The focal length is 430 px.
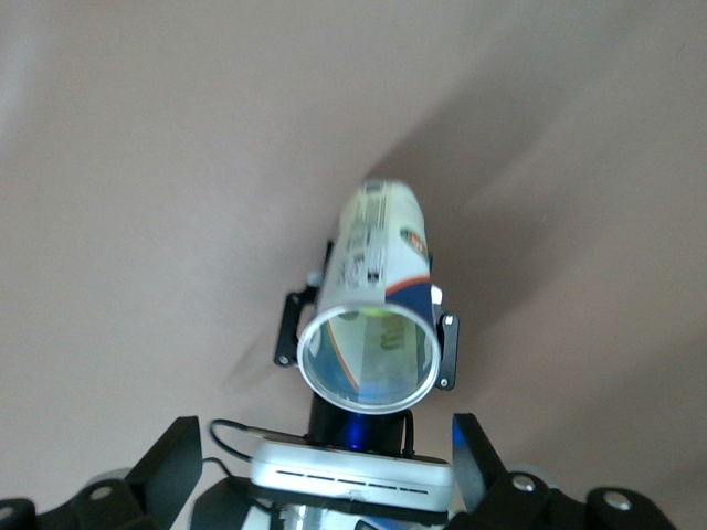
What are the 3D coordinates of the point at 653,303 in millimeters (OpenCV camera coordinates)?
(305, 37, 435)

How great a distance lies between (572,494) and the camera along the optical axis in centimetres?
57.1

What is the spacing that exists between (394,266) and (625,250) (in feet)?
0.97

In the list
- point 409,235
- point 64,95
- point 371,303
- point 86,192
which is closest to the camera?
point 371,303

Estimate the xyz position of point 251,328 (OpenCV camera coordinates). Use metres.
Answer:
(-0.119, 0.070, 0.484)

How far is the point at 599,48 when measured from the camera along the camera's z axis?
329 mm

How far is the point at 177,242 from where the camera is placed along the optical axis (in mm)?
437

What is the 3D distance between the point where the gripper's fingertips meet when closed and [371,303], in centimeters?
6.4

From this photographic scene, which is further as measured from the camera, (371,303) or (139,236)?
(139,236)

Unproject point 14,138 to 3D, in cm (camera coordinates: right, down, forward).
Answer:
(-31.8, -12.0, 39.5)

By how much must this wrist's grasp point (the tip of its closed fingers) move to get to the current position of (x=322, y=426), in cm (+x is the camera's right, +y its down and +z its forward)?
(-0.9, 3.5, 8.9)

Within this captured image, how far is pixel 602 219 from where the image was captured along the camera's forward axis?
0.40 meters

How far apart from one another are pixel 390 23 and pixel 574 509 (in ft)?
1.12

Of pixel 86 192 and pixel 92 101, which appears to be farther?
pixel 86 192

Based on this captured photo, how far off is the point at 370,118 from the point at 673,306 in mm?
362

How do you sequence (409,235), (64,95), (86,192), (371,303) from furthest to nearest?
1. (86,192)
2. (64,95)
3. (409,235)
4. (371,303)

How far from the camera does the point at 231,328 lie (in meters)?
0.49

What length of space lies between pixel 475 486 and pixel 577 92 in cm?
33.8

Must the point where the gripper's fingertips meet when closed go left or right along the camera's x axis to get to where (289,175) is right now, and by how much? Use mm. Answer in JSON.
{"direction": "left", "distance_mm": 51}

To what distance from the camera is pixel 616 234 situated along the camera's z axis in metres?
0.40

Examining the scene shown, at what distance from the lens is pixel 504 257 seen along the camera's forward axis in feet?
1.39

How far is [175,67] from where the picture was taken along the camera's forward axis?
0.36 meters

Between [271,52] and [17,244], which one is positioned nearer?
[271,52]

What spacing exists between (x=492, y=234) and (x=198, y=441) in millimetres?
338

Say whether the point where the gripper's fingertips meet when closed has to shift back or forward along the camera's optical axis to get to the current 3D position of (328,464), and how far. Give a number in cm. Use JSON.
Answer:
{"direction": "forward", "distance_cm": 6.5}

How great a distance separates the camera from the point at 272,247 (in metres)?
0.43

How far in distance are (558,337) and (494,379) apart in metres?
0.09
